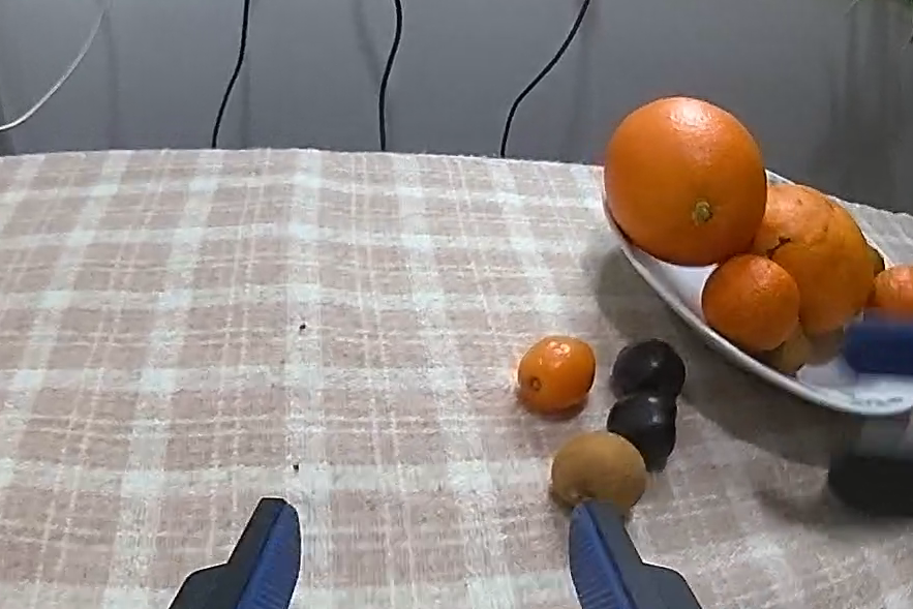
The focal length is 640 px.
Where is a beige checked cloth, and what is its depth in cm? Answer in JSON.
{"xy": [86, 386], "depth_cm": 18.7}
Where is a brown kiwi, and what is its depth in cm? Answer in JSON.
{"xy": [599, 469], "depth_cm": 17.2}
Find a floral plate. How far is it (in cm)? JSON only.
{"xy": [655, 279], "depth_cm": 22.0}
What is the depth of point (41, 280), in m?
0.21
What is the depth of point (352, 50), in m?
0.45
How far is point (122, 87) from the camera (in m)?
0.43
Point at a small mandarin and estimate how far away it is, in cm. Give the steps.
Location: (553, 374)
Opposite edges: (556, 335), (556, 419)
Apparent span = 419 - 335 = 84 px
True span ~ 2.8 cm
Depth = focal length * true span / apparent span = 640 * 2.8 / 84 = 21.3 cm
